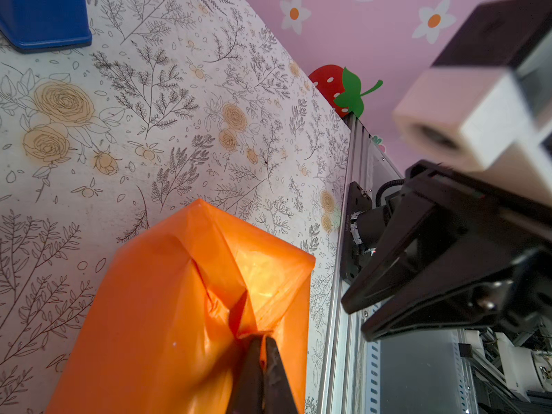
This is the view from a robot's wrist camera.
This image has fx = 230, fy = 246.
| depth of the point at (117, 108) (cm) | 22.1 |
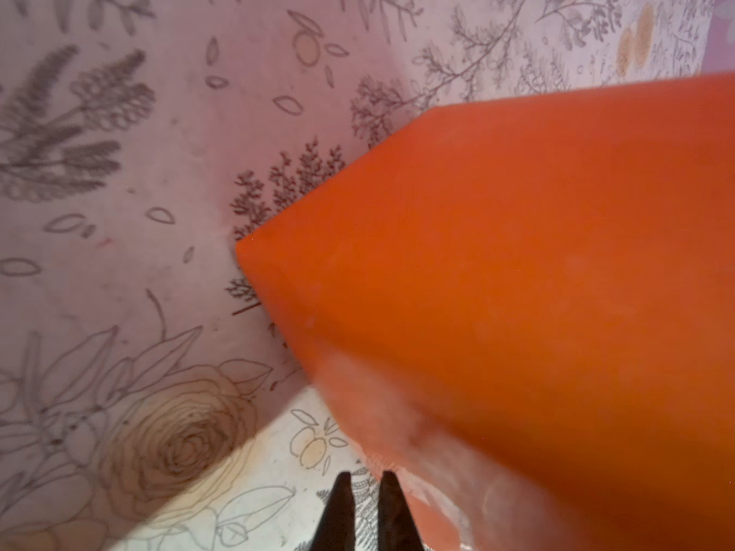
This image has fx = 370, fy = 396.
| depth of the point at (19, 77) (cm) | 6.1 |
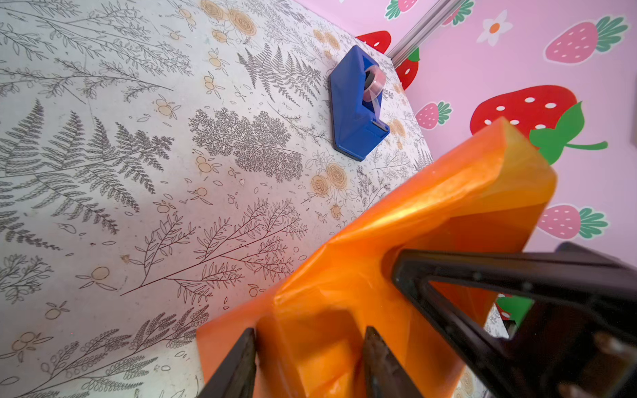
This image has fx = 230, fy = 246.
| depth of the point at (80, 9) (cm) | 19.8 |
